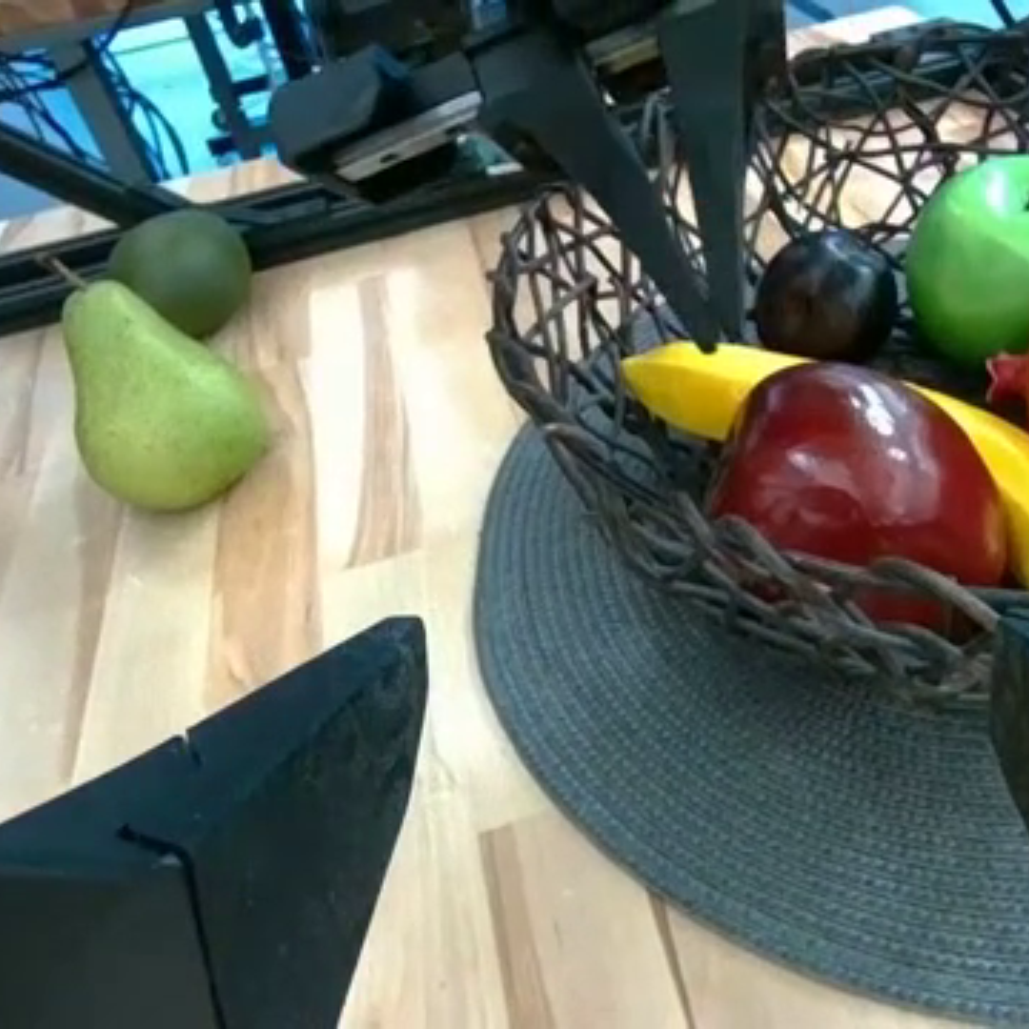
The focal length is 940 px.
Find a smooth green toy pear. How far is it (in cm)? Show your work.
Location: (170, 424)
Edge pixels: (92, 476), (192, 340)
Size in pixels = √((192 - 92)² + (476 - 340)²) = 169 px
Actual size ≈ 6.8 cm
Distance from the camera = focal length × actual size / size in pixels = 940 × 6.8 / 169 = 37.8 cm
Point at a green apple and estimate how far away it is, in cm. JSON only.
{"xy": [1001, 252], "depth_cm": 32.9}
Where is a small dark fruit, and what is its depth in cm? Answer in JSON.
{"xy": [824, 312], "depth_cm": 35.4}
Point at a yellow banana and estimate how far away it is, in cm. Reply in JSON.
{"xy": [690, 384], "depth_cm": 31.8}
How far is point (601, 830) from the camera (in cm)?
27.0
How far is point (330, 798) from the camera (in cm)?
8.0
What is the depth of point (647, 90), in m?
0.257
